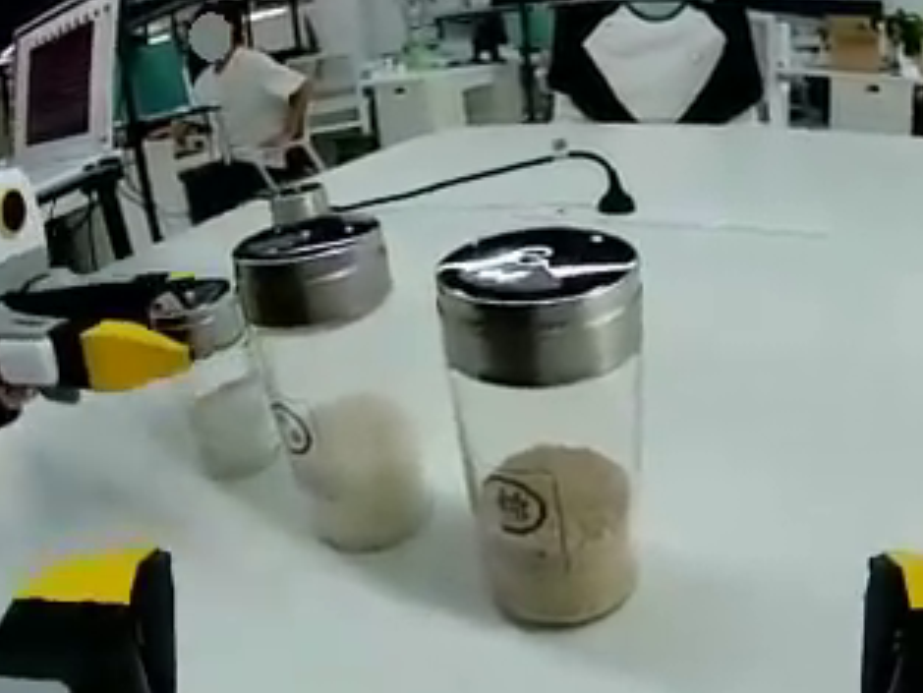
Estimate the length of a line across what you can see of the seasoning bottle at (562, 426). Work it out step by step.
True size ≈ 4.8 cm
Edge pixels: (458, 426), (638, 426)
Size in pixels = 638 − 458 = 180 px
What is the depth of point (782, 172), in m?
0.723
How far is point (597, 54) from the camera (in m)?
1.318
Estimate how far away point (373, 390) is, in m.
0.203
